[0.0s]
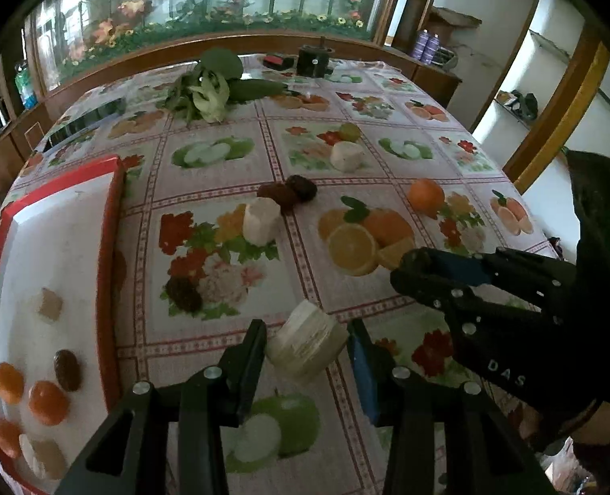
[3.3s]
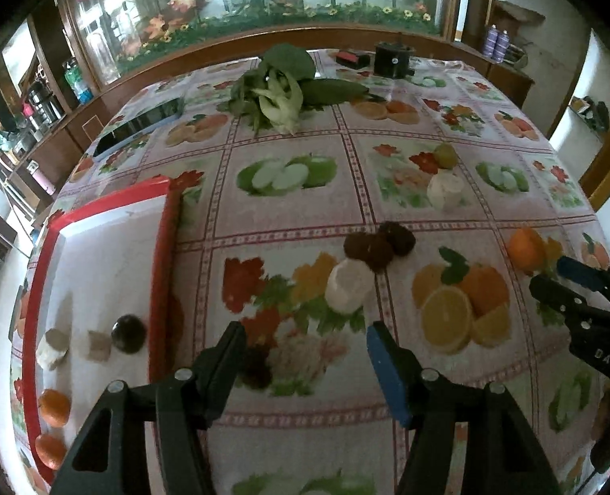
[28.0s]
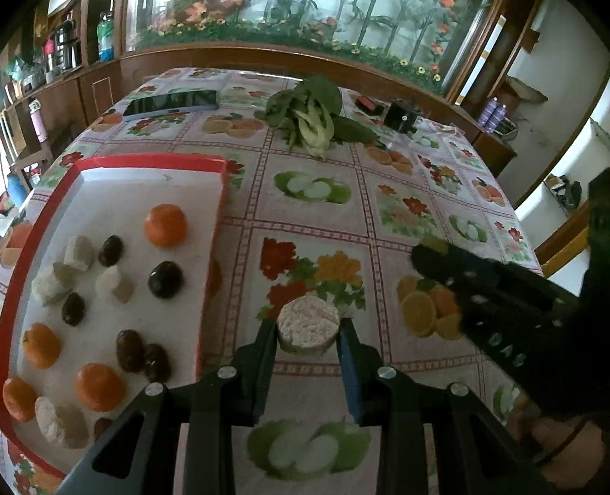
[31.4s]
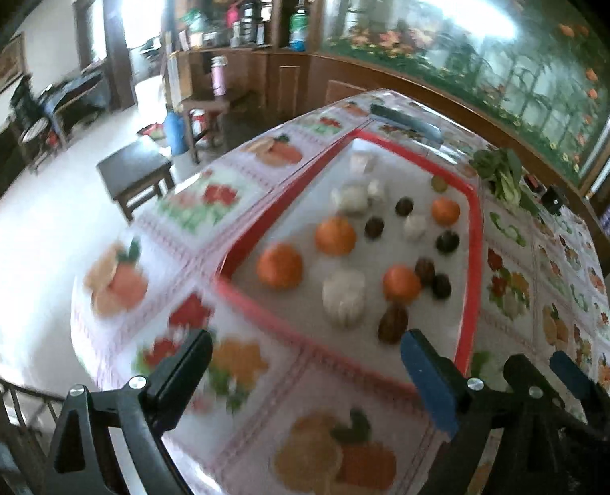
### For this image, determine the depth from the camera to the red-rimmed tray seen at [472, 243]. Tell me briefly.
23.3 centimetres.

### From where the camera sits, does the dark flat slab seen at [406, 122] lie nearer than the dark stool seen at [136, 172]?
yes

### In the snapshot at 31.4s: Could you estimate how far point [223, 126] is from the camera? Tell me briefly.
About 92.5 centimetres from the camera.

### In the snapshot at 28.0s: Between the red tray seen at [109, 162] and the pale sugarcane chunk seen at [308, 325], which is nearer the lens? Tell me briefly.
The nearer one is the pale sugarcane chunk.

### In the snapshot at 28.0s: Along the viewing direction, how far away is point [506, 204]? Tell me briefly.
I'd estimate 37.1 centimetres.

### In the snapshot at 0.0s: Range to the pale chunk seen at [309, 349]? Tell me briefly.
I'd say 9.5 centimetres.

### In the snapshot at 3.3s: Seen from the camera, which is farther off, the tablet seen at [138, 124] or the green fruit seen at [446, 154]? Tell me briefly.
The tablet is deeper.

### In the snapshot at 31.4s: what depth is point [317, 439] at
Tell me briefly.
I'd estimate 12.5 centimetres.

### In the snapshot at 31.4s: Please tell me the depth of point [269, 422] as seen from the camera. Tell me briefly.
About 12.9 centimetres.

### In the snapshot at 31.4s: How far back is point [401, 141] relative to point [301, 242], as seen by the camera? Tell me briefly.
16.1 centimetres.

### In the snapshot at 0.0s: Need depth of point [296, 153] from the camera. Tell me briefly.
23.7 centimetres from the camera.

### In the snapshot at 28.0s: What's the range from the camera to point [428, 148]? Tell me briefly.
Maybe 42.3 centimetres.

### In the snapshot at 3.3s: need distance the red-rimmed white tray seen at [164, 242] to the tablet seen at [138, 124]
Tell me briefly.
Looks like 29.1 centimetres.

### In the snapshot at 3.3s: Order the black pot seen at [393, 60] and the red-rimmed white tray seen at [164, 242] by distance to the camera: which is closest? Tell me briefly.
It looks like the red-rimmed white tray is nearer.

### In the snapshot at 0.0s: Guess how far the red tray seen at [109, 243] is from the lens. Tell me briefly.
Maybe 13.5 centimetres.

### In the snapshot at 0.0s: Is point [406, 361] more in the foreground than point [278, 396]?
no

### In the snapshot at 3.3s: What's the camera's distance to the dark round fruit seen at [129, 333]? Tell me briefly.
I'd estimate 12.2 centimetres.

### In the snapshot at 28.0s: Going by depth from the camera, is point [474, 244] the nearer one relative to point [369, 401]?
no

